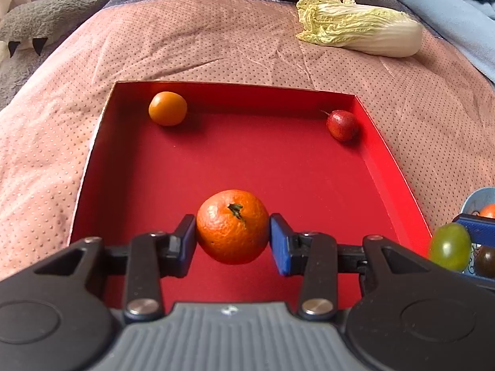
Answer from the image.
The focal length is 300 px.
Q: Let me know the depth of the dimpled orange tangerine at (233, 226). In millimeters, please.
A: 133
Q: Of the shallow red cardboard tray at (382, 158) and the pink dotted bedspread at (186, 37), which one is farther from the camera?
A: pink dotted bedspread
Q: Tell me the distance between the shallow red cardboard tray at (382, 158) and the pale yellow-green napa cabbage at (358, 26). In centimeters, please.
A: 23.9
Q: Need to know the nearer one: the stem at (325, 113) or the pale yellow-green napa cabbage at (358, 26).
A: stem
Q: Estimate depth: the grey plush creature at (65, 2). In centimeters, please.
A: 62.0
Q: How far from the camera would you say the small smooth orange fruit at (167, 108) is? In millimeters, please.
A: 246
